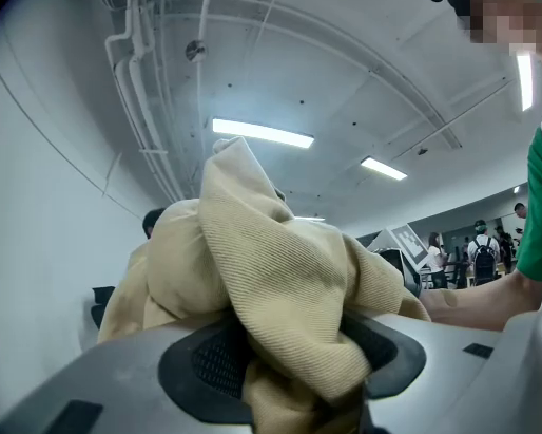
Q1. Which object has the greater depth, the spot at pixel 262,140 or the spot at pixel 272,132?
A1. the spot at pixel 262,140

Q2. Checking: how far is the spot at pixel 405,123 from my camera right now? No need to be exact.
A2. About 2.0m.

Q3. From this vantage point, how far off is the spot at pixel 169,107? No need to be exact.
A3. About 1.7m.

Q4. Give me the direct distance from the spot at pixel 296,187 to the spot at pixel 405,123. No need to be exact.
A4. Best guess: 3.4m.

